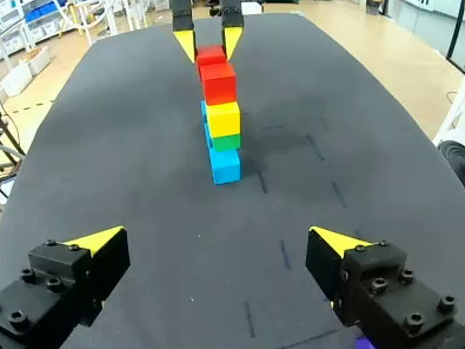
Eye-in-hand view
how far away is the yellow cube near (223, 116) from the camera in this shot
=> Approximately 9.2 inches
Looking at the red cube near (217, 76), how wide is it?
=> Approximately 1.2 inches
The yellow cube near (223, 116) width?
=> Approximately 1.1 inches
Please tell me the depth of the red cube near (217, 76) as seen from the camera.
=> Approximately 8.7 inches
